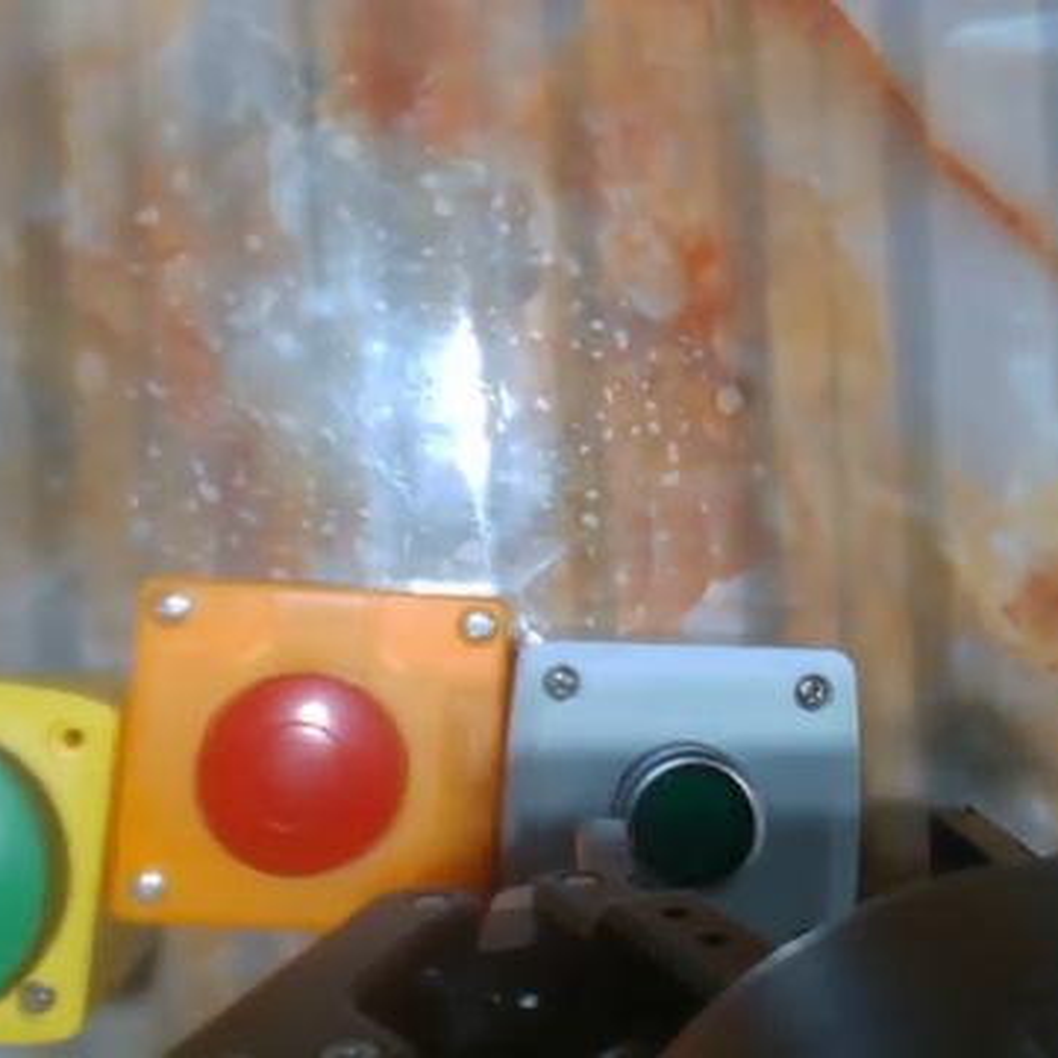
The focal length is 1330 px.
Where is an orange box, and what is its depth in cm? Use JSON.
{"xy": [312, 733], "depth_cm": 26.0}
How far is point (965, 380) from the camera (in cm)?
35.9
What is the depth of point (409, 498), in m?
0.348
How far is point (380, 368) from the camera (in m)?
0.349
